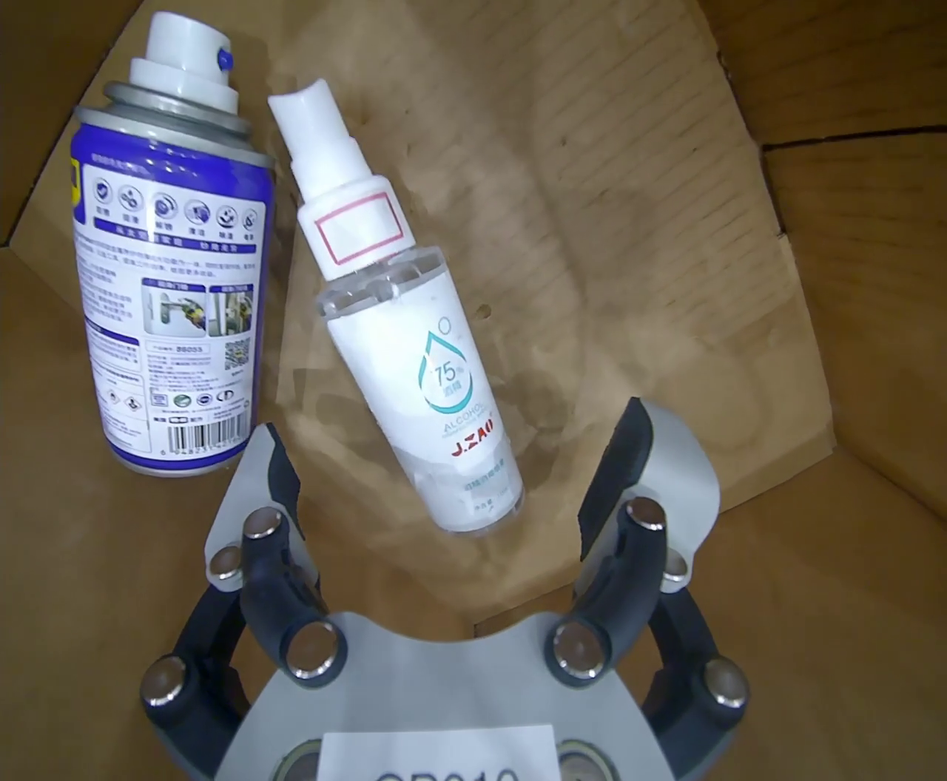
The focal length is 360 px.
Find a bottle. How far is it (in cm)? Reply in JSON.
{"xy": [389, 308], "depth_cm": 9.0}
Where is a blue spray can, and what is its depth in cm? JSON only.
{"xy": [172, 191], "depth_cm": 7.3}
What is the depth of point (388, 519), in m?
0.18
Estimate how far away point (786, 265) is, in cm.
12.0
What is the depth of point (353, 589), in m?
0.16
